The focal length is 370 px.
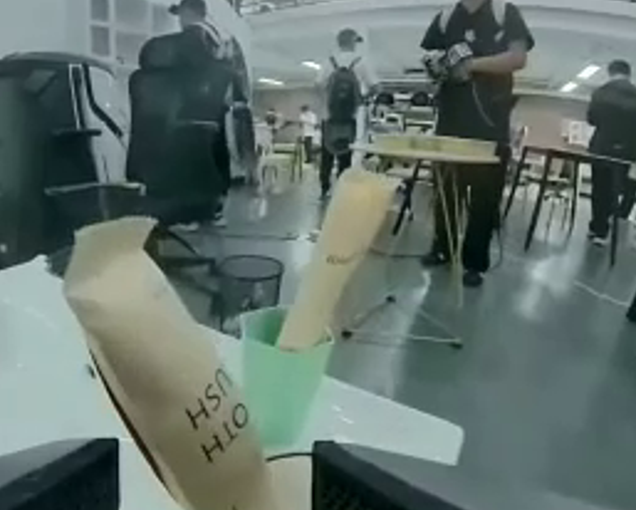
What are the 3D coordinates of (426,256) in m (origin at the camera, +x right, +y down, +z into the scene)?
(0.685, 0.007, 2.405)

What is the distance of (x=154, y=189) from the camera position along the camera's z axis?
1.506m

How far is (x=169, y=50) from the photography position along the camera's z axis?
1.431m

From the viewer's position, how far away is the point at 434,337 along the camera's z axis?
57.68 inches

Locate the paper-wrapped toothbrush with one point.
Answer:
(179, 387)

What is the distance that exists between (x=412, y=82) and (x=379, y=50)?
69.4cm

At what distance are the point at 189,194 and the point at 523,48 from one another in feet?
5.593

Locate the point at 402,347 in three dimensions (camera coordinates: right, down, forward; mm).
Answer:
(313, 334, 1378)

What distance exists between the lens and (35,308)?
42.5cm

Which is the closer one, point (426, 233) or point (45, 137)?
point (45, 137)

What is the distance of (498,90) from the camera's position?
1.733 metres

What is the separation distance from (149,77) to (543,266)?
254.3cm

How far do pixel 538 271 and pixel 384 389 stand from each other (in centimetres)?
166.9

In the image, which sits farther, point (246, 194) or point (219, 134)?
point (246, 194)

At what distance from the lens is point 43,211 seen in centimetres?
121.6

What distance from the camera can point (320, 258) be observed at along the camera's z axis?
21.6 centimetres

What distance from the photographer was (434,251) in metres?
2.345

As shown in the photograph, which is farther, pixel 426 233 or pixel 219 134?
pixel 426 233
